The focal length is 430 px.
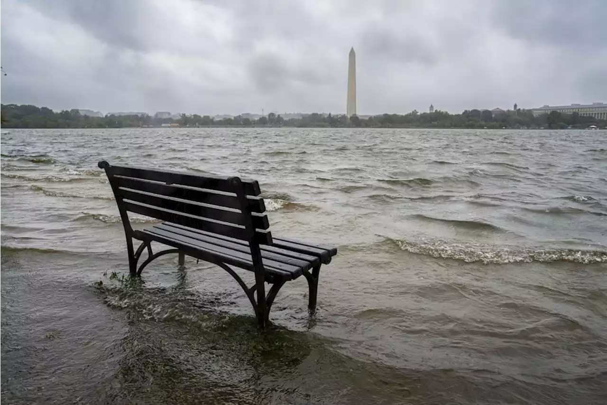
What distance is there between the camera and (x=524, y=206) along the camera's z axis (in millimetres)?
10461

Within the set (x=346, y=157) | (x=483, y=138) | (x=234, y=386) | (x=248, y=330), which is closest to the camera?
(x=234, y=386)

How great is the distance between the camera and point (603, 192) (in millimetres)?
13141

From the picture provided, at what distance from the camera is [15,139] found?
4772 cm

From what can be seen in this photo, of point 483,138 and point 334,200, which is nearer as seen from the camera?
point 334,200

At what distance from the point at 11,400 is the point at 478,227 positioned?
7.39 metres

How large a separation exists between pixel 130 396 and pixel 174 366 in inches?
15.4

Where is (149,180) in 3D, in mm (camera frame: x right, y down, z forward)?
(-1360, -193, 3836)

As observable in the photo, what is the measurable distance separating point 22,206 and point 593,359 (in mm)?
10258

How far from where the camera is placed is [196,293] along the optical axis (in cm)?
443

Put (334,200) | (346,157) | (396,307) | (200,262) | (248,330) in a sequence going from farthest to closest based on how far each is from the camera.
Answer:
(346,157) > (334,200) > (200,262) > (396,307) > (248,330)

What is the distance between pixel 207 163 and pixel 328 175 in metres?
8.07

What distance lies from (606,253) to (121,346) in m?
6.54

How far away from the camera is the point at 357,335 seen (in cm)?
368

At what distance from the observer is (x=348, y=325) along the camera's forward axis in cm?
386

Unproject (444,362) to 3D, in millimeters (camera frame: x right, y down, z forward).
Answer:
(1070, 1208, 3291)

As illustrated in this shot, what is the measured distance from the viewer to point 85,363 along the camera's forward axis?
10.0 feet

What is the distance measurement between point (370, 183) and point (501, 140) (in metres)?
50.3

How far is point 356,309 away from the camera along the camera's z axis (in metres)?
4.23

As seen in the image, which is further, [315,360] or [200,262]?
[200,262]

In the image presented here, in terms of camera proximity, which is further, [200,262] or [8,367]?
[200,262]

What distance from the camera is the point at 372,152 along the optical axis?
102ft

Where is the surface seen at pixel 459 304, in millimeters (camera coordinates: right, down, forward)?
(1590, 1041, 4430)
